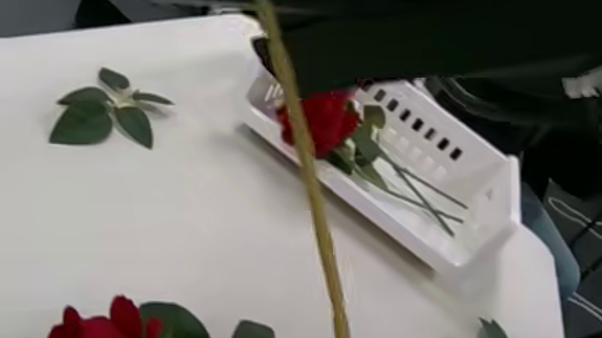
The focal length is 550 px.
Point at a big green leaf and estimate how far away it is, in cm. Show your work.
Position in the image: (79, 121)
Edge pixels: (57, 123), (111, 123)
Apparent size = 111 - 57 = 54 px
Physical size ~ 5.2 cm
Distance = focal length * physical size / apparent size = 550 * 5.2 / 54 = 53.0 cm
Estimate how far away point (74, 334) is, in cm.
29.5
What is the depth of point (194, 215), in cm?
50.8
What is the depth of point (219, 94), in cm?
72.1
